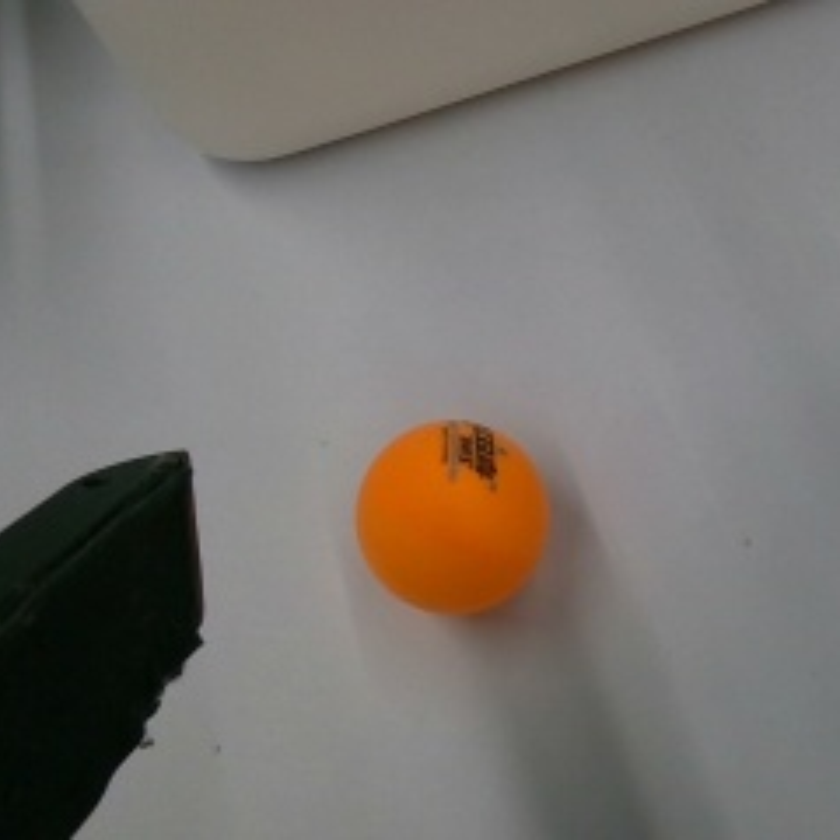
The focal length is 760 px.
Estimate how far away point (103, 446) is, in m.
0.197
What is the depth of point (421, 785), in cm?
16.0
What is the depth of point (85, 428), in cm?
20.0
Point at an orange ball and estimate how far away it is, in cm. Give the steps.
Location: (453, 505)
Opposite edges: (358, 516), (547, 516)
Span in the image = 547 - 358 = 189 px
Physical span: about 3.8 cm
Distance from the camera = focal length * physical span / span in the image = 760 * 3.8 / 189 = 15.3 cm
